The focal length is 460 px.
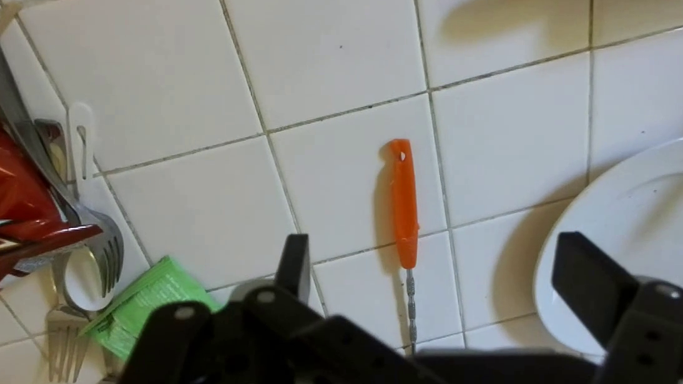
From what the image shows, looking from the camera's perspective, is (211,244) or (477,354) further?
(211,244)

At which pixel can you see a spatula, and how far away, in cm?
[405,208], 32.5 cm

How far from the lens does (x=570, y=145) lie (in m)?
0.329

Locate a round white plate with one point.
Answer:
(637, 208)

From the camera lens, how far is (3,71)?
0.262 meters

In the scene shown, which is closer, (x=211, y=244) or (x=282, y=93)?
(x=282, y=93)

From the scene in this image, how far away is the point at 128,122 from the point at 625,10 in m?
0.324

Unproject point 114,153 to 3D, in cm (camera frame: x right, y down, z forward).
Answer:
(-14.8, -2.5, 30.0)

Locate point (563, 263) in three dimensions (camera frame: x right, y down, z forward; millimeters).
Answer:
(74, 24, 152)

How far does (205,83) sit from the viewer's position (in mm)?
286

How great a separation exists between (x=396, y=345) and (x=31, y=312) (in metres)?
0.290

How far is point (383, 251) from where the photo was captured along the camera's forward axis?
0.354 meters

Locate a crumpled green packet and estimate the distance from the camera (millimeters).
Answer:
(154, 293), 330 millimeters

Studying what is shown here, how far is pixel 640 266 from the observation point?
1.224ft

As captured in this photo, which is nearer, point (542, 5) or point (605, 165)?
point (542, 5)

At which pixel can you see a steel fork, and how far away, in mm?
(0, 71), 261 mm

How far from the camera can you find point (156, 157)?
0.304 meters

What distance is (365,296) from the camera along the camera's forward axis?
37.2 cm

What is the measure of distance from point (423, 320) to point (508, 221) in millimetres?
112

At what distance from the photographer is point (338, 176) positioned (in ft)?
1.058

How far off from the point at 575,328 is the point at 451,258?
0.129 m
